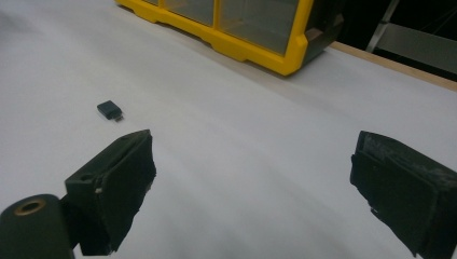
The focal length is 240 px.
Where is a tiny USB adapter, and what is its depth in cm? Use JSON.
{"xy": [110, 110], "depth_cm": 21.7}
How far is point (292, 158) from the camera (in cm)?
20.2
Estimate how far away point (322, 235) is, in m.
0.154
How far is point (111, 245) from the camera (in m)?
0.063
